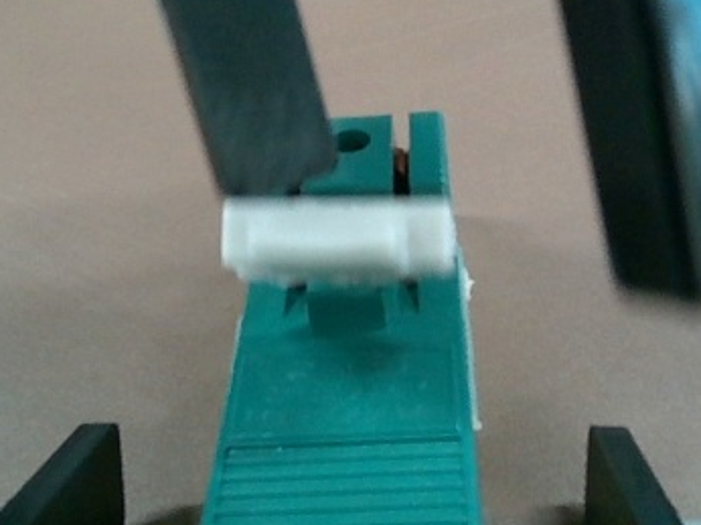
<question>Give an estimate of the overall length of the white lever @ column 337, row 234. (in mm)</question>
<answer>38 mm</answer>
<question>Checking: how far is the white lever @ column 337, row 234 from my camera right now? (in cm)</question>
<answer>12 cm</answer>
